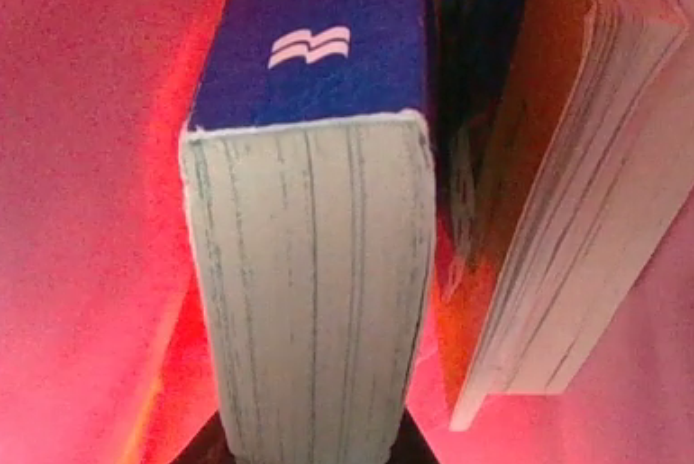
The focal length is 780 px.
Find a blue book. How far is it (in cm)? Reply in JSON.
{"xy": [307, 141], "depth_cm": 8.2}
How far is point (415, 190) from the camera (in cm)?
8.5
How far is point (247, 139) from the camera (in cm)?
8.1
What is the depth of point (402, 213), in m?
0.087
